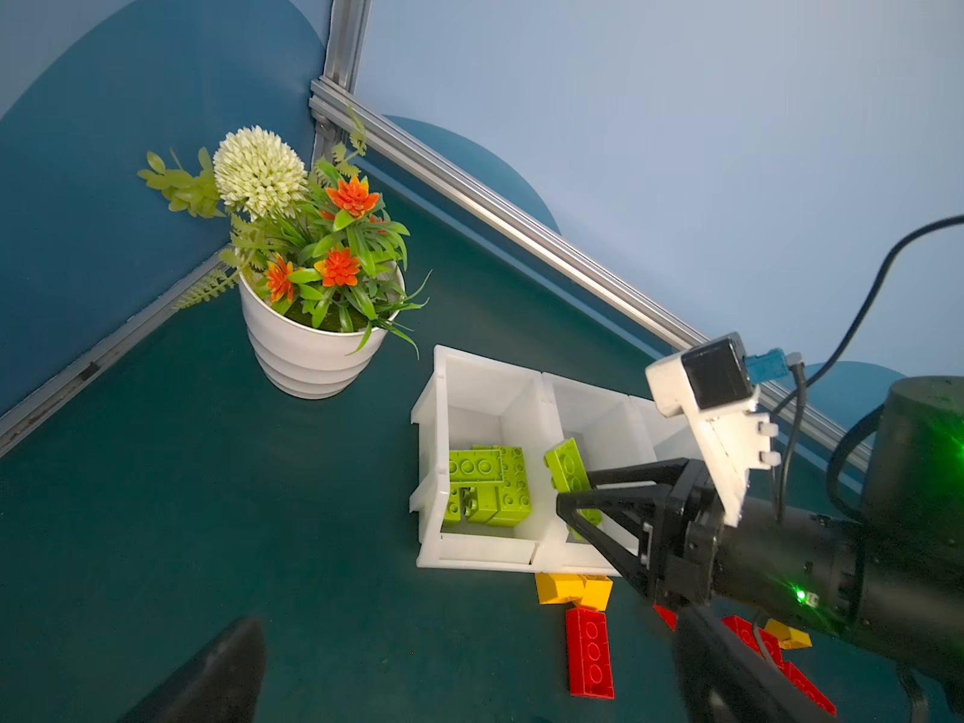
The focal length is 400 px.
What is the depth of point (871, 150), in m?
0.453
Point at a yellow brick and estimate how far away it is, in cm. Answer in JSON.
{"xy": [558, 588], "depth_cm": 36.2}
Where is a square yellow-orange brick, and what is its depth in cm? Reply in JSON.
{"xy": [599, 585], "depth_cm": 38.4}
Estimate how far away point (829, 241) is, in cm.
52.3
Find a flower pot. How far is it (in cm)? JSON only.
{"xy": [309, 363], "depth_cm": 32.2}
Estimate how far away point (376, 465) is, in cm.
37.5
